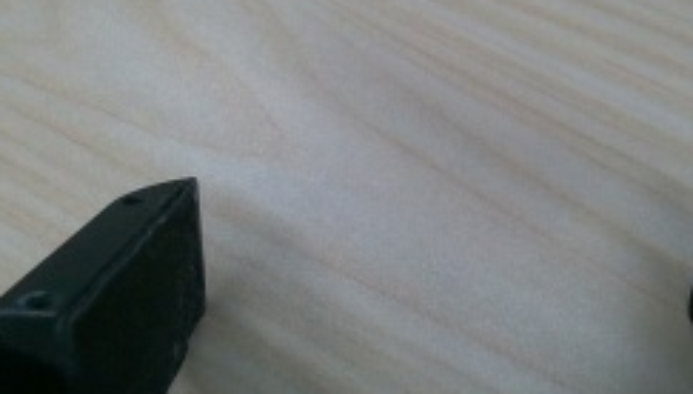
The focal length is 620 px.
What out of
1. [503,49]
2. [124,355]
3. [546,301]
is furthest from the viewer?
[503,49]

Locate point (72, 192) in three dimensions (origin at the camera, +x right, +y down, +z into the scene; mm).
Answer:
(-50, -1, 117)

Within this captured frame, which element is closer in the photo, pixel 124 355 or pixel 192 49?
pixel 124 355

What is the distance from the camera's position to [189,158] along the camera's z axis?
0.12m

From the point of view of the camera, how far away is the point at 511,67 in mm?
123

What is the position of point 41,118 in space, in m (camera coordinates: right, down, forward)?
(-0.060, -0.016, 0.125)

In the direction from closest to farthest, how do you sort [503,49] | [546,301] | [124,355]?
[124,355] < [546,301] < [503,49]

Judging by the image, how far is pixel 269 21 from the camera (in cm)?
13.2

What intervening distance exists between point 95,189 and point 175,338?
4.5 centimetres

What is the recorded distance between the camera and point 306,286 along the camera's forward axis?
0.349 ft

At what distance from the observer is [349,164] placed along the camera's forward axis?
0.12m

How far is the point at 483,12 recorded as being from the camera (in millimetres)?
130

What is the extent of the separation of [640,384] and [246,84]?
89 millimetres

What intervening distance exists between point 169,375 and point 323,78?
0.07 meters

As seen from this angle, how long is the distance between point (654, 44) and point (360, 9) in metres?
0.06

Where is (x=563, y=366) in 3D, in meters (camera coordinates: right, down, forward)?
(0.035, 0.027, 0.098)

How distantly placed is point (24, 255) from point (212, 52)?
5.2 centimetres

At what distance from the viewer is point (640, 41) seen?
0.407 ft

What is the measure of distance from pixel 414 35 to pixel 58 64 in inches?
2.92

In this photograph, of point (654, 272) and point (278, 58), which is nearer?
point (654, 272)

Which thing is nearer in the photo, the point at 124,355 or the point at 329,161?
the point at 124,355

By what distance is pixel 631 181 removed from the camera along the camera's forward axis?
11.1 centimetres

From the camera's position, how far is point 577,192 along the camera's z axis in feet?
0.36
